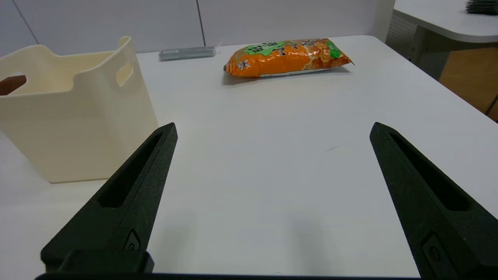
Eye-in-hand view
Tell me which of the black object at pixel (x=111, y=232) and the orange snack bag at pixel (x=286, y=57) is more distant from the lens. orange snack bag
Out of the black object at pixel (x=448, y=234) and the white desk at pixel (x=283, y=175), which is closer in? black object
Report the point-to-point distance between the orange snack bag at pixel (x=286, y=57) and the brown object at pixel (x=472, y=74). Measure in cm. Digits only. 209.8
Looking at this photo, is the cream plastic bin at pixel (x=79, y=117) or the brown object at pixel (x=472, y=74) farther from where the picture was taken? brown object
